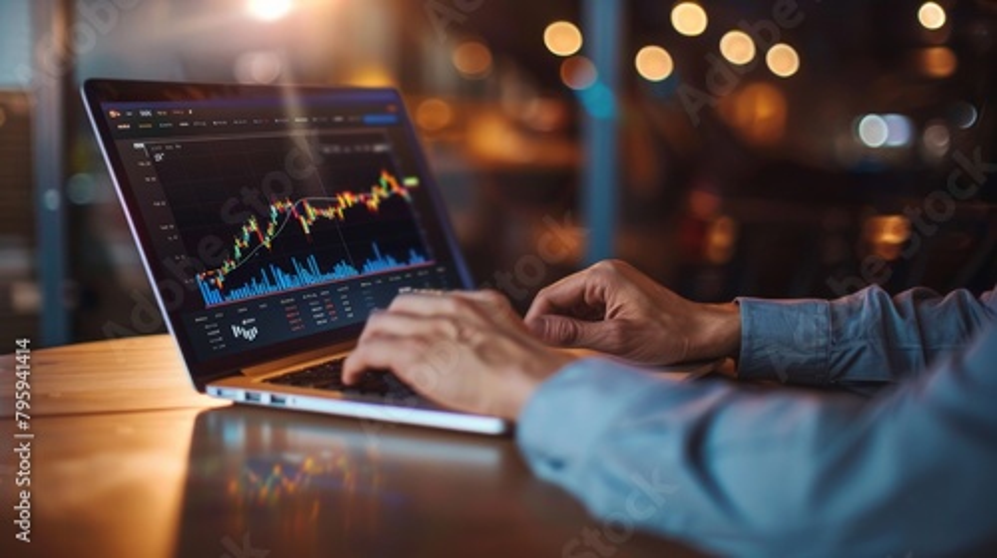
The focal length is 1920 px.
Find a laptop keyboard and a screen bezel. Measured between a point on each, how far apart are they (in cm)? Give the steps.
Laptop keyboard: at (335, 381), depth ≈ 138.9 cm
Screen bezel: at (142, 236), depth ≈ 143.2 cm
Difference in the image plane ≈ 18.2 cm
Depth difference = 143.2 - 138.9 = 4.3 cm
Total distance = √(difference in the image plane² + depth difference²) = √(18.2² + 4.3²) = 18.7 cm
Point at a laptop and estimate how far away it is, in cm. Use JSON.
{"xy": [282, 232], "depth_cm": 155.2}
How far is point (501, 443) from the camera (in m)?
1.262
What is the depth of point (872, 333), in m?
1.517
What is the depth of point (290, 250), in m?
1.553
